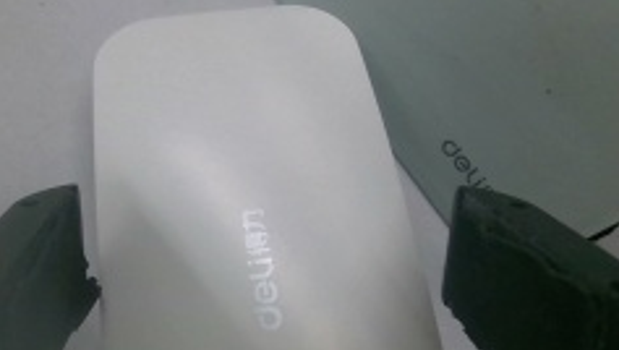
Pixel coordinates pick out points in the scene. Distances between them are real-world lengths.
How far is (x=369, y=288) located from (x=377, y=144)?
0.032 meters

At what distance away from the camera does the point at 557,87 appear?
11.8cm

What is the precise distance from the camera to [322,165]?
0.384 feet

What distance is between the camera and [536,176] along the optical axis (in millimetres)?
127

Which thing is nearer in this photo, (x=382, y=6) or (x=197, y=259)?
(x=197, y=259)

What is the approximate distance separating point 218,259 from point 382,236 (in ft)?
0.100

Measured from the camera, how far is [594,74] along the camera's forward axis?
11.3 cm

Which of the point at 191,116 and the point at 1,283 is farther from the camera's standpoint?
the point at 191,116

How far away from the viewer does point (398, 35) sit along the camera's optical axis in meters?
0.141

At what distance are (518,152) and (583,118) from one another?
0.049 feet

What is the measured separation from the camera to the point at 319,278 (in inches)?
3.70

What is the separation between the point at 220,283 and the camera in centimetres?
8.4

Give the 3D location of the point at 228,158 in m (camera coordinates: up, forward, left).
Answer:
(0.003, 0.099, 0.014)

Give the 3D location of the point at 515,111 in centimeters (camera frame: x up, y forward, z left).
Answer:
(1.3, 12.6, -4.1)

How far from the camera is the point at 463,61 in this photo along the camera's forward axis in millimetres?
130

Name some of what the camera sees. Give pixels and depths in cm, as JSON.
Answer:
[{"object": "white eraser", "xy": [262, 275], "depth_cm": 8.6}]

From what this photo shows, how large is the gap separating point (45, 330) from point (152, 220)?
2.4 cm

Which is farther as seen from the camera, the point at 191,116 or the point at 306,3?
the point at 306,3
